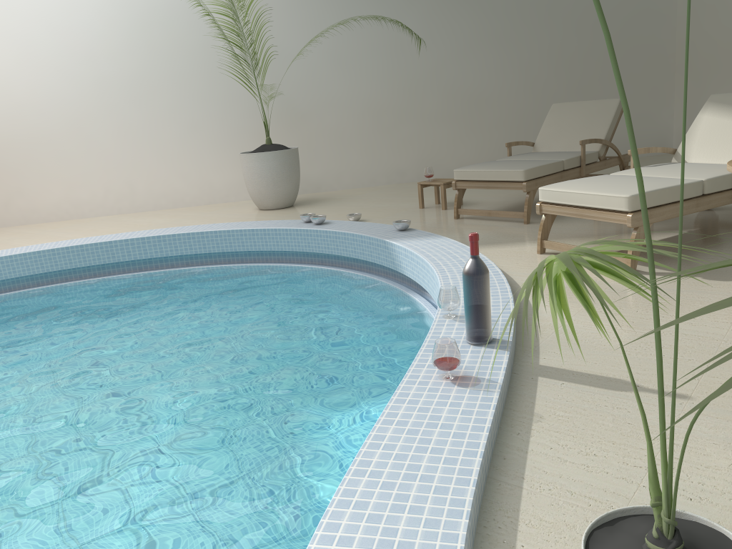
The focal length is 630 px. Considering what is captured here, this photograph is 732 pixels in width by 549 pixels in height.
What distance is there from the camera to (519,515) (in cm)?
158

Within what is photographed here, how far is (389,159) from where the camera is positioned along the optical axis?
8.18 m

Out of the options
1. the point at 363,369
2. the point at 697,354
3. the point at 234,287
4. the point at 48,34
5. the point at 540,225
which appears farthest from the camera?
the point at 48,34

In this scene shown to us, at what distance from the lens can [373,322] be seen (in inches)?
153

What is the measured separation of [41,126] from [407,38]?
4554 mm

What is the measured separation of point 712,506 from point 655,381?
0.71 metres

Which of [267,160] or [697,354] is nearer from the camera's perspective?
[697,354]

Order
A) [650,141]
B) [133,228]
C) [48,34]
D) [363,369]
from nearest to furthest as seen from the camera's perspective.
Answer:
[363,369] → [133,228] → [48,34] → [650,141]

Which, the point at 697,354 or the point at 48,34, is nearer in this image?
the point at 697,354

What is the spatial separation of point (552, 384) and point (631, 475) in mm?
580

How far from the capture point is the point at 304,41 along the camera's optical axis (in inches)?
304

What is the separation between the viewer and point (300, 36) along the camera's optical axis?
7.69 metres

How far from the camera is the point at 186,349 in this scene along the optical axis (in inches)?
147

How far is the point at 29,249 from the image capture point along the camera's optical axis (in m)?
5.62

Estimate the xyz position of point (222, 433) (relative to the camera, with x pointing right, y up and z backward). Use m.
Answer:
(-0.61, -0.67, -2.68)

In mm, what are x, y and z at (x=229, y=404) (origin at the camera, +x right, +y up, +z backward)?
(-634, -604, -2953)

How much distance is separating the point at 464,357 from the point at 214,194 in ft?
20.5

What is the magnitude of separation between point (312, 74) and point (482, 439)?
6.77m

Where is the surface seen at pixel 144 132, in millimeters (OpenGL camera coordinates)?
(-2710, 1733, -7741)

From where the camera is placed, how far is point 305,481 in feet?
7.47

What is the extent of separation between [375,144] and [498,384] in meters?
6.34

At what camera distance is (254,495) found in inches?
87.6

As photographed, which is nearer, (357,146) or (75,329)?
(75,329)
